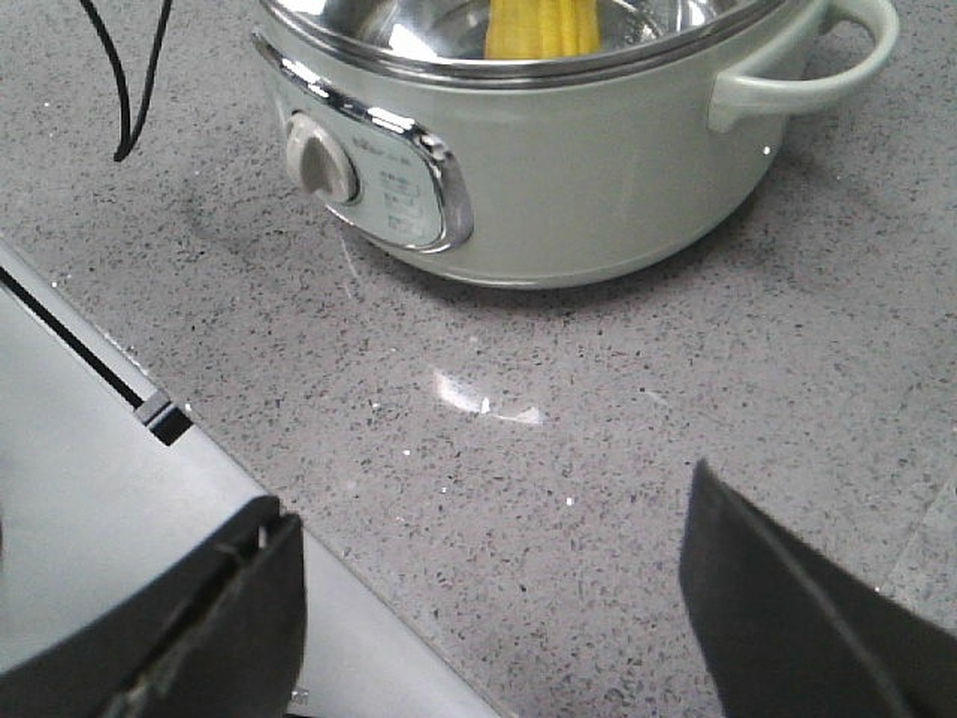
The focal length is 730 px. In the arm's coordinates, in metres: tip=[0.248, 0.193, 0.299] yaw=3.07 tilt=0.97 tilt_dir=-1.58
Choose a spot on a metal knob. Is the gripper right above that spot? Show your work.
Metal knob: pixel (320, 168)
Where the gripper would land: below the image
Gap right in the image ≈ -0.072 m
Gap up in the image ≈ 0.187 m
Image right, in the arm's axes = (cos(yaw), sin(yaw)) = (cos(3.07), sin(3.07)) = (-0.997, 0.072)
Image up, in the arm's axes = (-sin(yaw), cos(yaw)) = (-0.072, -0.997)
Move = gap right × image right + gap up × image up = -0.072 × (-0.997, 0.072) + 0.187 × (-0.072, -0.997) = (0.058, -0.192) m
Goal = tip + move = (0.248, 0.193) + (0.058, -0.192) = (0.306, 0.001) m
Length of the move = √(0.058² + (-0.192)²) = 0.201 m
Lined up (within 0.02 m)? 0.201 ≥ 0.02, so no
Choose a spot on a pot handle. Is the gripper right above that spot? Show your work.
Pot handle: pixel (742, 93)
Where the gripper would land: below the image
Gap right in the image ≈ 0.085 m
Gap up in the image ≈ 0.172 m
Image right, in the arm's axes = (cos(yaw), sin(yaw)) = (cos(3.07), sin(3.07)) = (-0.997, 0.072)
Image up, in the arm's axes = (-sin(yaw), cos(yaw)) = (-0.072, -0.997)
Move = gap right × image right + gap up × image up = 0.085 × (-0.997, 0.072) + 0.172 × (-0.072, -0.997) = (-0.097, -0.165) m
Goal = tip + move = (0.248, 0.193) + (-0.097, -0.165) = (0.151, 0.028) m
Length of the move = √((-0.097)² + (-0.165)²) = 0.191 m
Lined up (within 0.02 m)? 0.191 ≥ 0.02, so no
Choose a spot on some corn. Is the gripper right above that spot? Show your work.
Corn: pixel (527, 29)
Where the gripper would land: below the image
Gap right in the image ≈ 0.015 m
Gap up in the image ≈ 0.258 m
Image right, in the arm's axes = (cos(yaw), sin(yaw)) = (cos(3.07), sin(3.07)) = (-0.997, 0.072)
Image up, in the arm's axes = (-sin(yaw), cos(yaw)) = (-0.072, -0.997)
Move = gap right × image right + gap up × image up = 0.015 × (-0.997, 0.072) + 0.258 × (-0.072, -0.997) = (-0.034, -0.256) m
Goal = tip + move = (0.248, 0.193) + (-0.034, -0.256) = (0.214, -0.063) m
Length of the move = √((-0.034)² + (-0.256)²) = 0.258 m
Lined up (within 0.02 m)? 0.258 ≥ 0.02, so no
